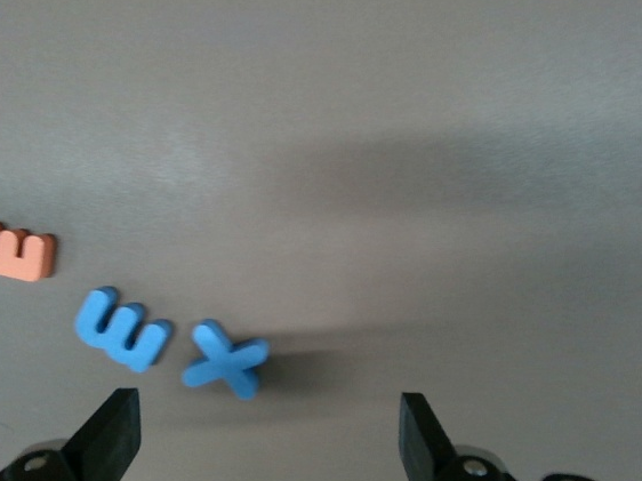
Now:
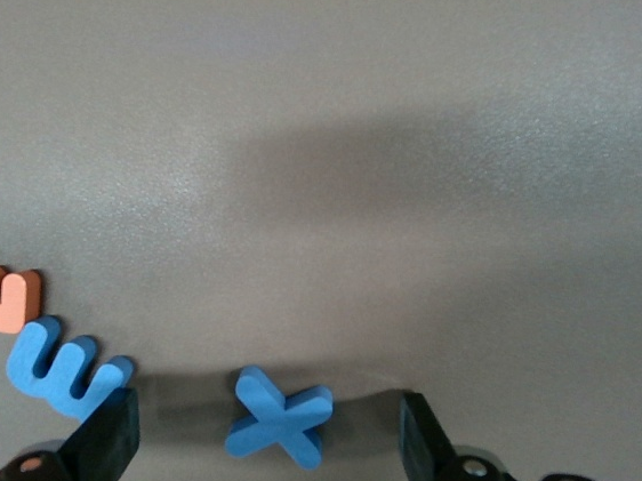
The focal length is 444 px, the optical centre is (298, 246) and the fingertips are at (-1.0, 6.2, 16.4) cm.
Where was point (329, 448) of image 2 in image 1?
[263, 386]
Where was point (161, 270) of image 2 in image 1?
[145, 240]
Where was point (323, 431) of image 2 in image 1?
[260, 371]
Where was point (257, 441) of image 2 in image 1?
[207, 375]
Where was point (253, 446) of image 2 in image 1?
[203, 378]
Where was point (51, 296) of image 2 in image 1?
[60, 254]
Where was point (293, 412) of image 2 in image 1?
[236, 355]
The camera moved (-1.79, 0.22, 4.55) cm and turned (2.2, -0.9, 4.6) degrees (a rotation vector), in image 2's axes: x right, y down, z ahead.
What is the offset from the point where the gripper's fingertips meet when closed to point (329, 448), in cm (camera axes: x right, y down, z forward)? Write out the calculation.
Match in image 1: (263, 386)
Lens distortion: small
With the camera's turn undone = (263, 386) rotated by (-2.2, 0.9, -4.6) degrees = (282, 407)
Disparity in x = 282 - 329 = -47 px
Pixels from centre = 282 - 298 = -16 px
Depth = (focal length * move right - pixels from centre * move ahead) / disparity = (444 * (-1.79) - (-16) * 4.55) / (-47) = (-794.76 - (-72.8)) / (-47) = -721.96 / (-47) = 15.4 cm
Right of the camera = (x - centre x) * depth / focal length = (329 - 298) * 15.4 / 444 = 1.1 cm
Down from the camera = (y - centre y) * depth / focal length = (448 - 246) * 15.4 / 444 = 7.0 cm
Offset = (right, down, depth) - fingertips = (1.1, 7.0, 15.4) - (-1.0, 6.2, 16.4) = (2.1, 0.8, -1.0) cm
Between the fingers? maybe
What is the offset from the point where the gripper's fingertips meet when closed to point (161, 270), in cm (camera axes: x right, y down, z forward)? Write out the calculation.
Match in image 1: (145, 240)
Lens distortion: small
With the camera's turn undone = (145, 240) rotated by (-2.2, 0.9, -4.6) degrees = (153, 269)
Disparity in x = 153 - 161 = -8 px, too small to triangulate
Depth ~ 14.5 cm
Right of the camera = (x - centre x) * depth / focal length = (161 - 298) * 14.5 / 444 = -4.5 cm
Down from the camera = (y - centre y) * depth / focal length = (270 - 246) * 14.5 / 444 = 0.8 cm
Offset = (right, down, depth) - fingertips = (-4.5, 0.8, 14.5) - (-1.0, 6.2, 16.4) = (-3.5, -5.4, -1.9) cm
Between the fingers? no
